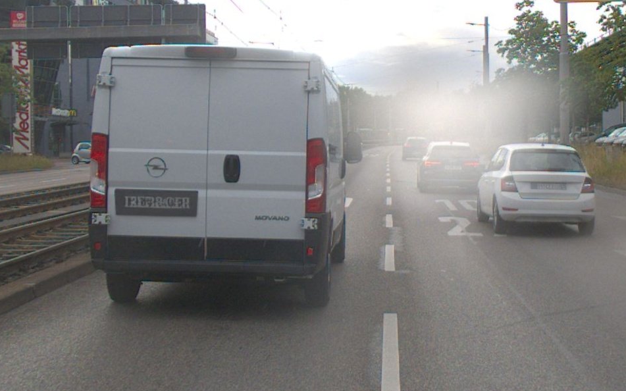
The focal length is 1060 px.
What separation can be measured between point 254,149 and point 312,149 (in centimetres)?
45

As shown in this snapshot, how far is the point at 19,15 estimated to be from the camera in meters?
71.7

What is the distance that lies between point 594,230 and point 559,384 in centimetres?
1045

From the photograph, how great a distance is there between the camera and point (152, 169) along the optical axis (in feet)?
27.3

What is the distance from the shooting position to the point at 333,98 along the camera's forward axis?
979 centimetres

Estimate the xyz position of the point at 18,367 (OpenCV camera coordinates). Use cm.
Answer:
(-191, 106, 711)

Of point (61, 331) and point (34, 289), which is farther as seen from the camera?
point (34, 289)

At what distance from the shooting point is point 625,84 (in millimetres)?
34142

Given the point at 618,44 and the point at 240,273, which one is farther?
the point at 618,44

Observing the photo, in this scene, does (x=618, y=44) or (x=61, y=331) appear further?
(x=618, y=44)

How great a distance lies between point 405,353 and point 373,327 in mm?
947

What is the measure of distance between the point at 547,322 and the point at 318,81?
2.73 meters

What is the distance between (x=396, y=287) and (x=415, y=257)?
98.1 inches

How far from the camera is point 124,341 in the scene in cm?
807

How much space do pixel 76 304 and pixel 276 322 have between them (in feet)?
6.24

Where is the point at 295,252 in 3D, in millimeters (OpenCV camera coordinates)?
(-127, 413, 8215)

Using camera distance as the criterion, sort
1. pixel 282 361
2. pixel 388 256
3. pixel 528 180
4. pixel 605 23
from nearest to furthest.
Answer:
pixel 282 361 → pixel 388 256 → pixel 528 180 → pixel 605 23

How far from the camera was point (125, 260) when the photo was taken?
8321 millimetres

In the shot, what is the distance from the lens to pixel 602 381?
6680 mm

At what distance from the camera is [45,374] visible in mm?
6918

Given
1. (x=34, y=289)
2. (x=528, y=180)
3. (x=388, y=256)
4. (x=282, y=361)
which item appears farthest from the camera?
(x=528, y=180)

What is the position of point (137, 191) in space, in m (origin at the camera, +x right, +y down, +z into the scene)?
(-1.35, -0.03, 8.31)

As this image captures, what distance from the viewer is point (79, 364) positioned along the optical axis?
715cm
